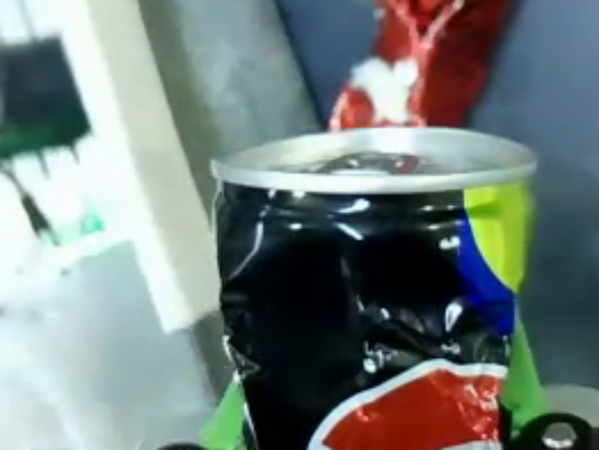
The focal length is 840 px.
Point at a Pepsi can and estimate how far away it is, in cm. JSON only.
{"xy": [371, 247], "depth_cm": 11.4}
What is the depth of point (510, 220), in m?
0.119
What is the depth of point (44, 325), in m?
0.407
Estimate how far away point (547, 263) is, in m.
0.318
